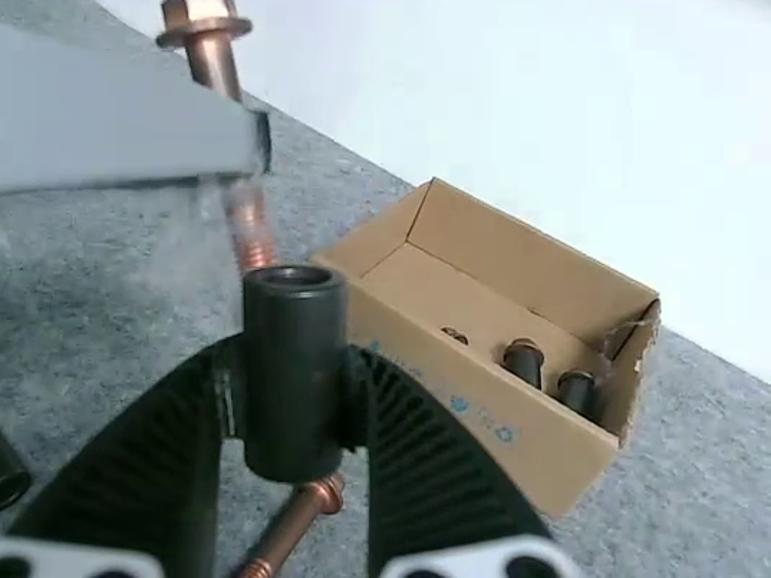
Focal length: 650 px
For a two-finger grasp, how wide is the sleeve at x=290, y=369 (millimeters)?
17 millimeters
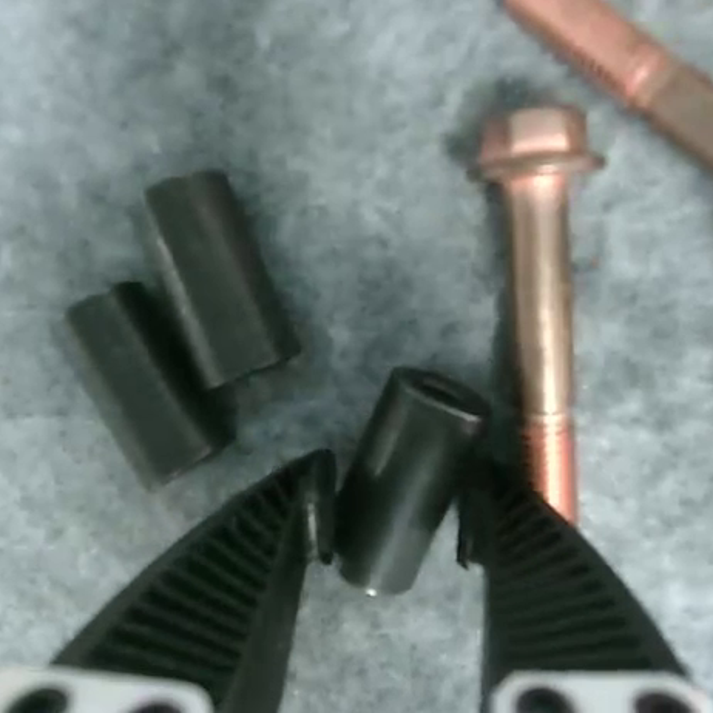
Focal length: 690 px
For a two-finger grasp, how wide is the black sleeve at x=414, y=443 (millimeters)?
17 millimeters
